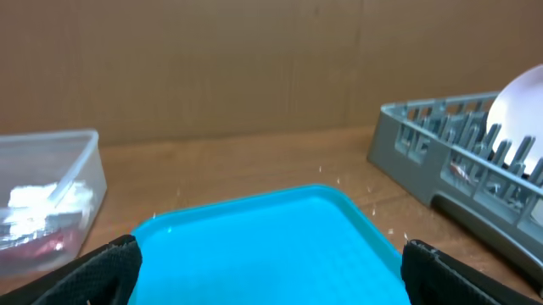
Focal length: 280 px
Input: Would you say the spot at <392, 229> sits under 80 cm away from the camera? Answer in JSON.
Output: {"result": true}
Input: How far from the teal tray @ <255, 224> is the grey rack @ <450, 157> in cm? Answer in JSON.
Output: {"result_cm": 28.5}
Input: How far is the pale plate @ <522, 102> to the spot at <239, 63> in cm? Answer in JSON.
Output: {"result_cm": 51.4}
